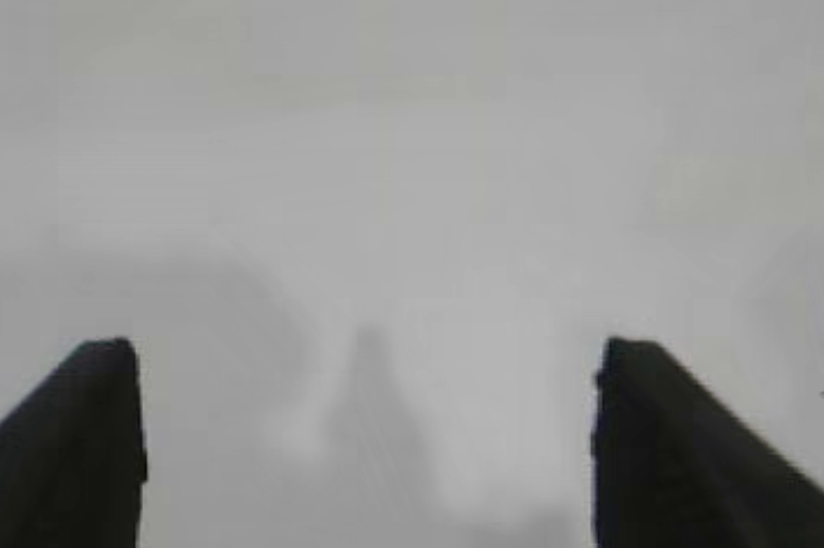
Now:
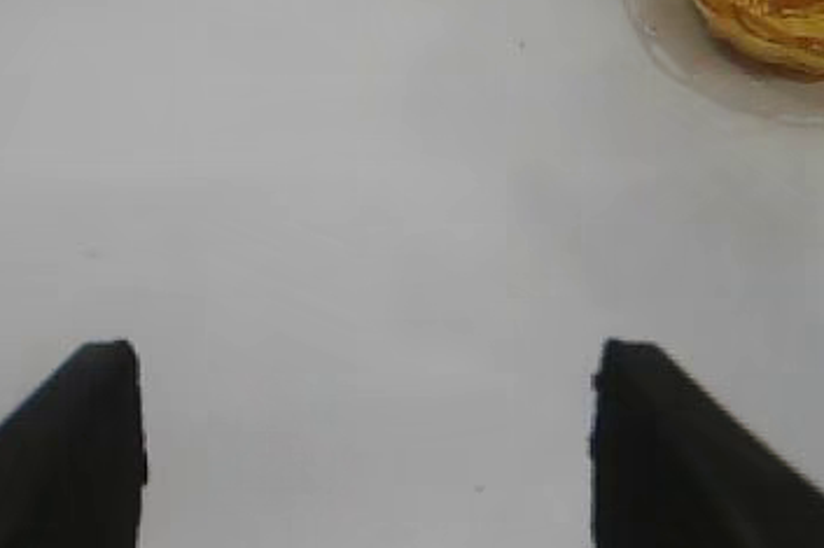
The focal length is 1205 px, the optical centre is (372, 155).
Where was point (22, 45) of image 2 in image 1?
[82, 291]
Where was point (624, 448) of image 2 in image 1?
on the gripper
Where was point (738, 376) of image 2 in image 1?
out of view
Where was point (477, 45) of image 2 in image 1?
[753, 376]
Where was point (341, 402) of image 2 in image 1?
out of view
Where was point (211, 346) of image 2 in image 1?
out of view
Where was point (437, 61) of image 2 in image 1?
hidden
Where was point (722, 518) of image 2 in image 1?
on the gripper
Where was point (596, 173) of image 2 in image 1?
out of view
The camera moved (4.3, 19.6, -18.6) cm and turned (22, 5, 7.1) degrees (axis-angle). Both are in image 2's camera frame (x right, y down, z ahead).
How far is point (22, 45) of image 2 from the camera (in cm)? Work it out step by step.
Match in image 1: (82, 291)
Lens distortion: small
Corrected for the turn = (82, 291) rotated by (-22, -5, -7.1) degrees = (-28, 869)
Disparity in y = 869 - 45 = 824 px
Pixels from centre = 869 - 155 = 714 px
Depth = (focal length * move down - pixels from centre * move ahead) / disparity = (1205 * 19.6 - 714 * (-18.6)) / 824 = (23618 - (-13280.4)) / 824 = 36898.4 / 824 = 44.8 cm
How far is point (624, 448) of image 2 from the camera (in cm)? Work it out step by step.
Match in image 1: it moves with the camera, so can't triangulate
Estimated depth: about 11.1 cm
